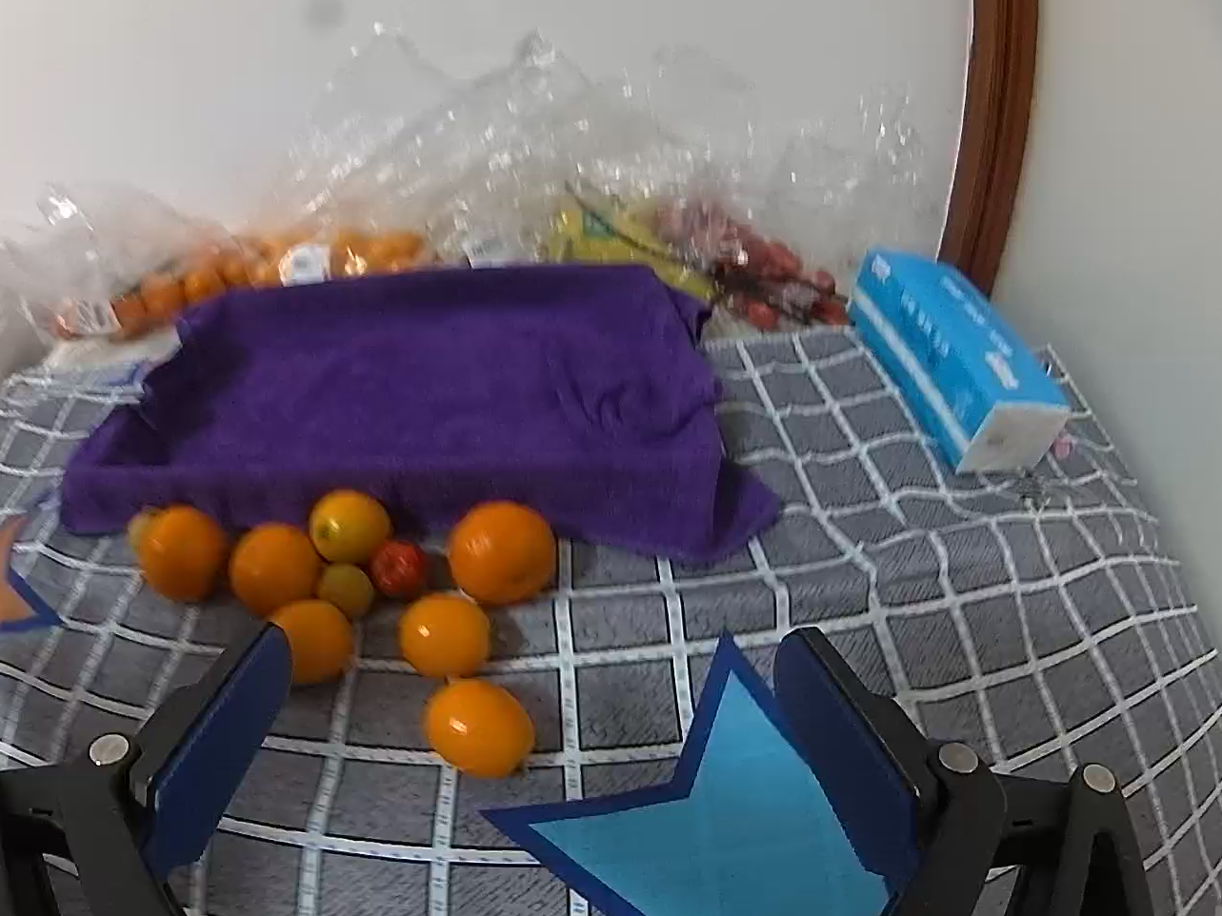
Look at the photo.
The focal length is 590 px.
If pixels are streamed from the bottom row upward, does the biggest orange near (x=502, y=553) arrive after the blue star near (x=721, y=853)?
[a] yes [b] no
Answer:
[a]
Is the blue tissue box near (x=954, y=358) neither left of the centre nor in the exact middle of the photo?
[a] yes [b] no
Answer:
[a]
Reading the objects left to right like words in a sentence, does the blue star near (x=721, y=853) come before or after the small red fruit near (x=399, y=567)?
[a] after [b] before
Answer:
[a]
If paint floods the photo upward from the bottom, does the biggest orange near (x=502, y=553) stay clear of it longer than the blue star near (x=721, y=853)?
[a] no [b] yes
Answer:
[b]
